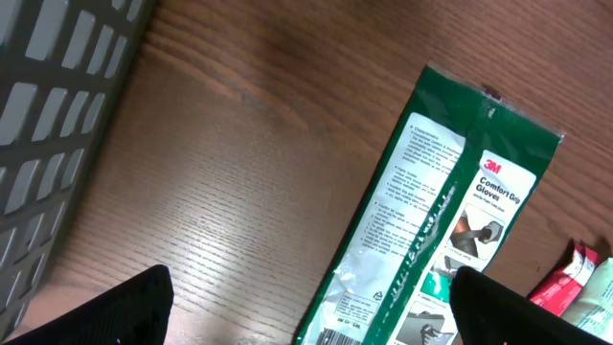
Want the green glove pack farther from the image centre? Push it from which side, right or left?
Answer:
Left
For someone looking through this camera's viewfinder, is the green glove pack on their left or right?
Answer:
Right
